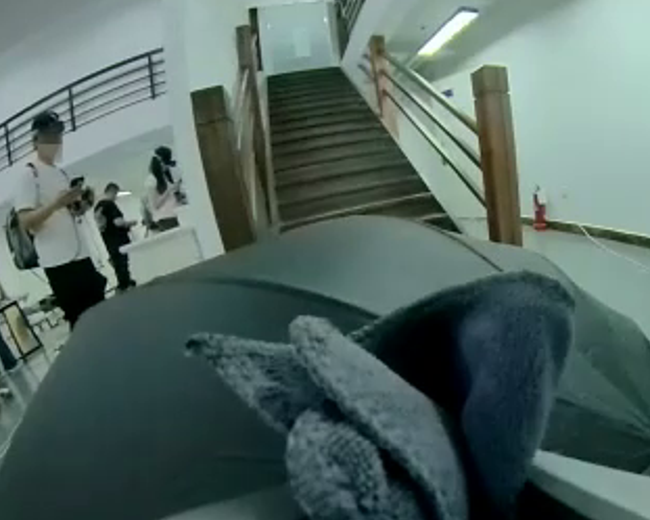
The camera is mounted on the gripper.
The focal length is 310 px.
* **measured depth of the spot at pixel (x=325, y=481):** 0.07 m
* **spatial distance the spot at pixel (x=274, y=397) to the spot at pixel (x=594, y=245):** 2.81 m
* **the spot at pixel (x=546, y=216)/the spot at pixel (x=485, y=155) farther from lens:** the spot at pixel (x=546, y=216)
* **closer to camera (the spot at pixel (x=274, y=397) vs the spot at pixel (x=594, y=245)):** the spot at pixel (x=274, y=397)
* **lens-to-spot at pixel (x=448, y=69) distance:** 3.81 m
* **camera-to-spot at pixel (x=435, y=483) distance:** 0.07 m
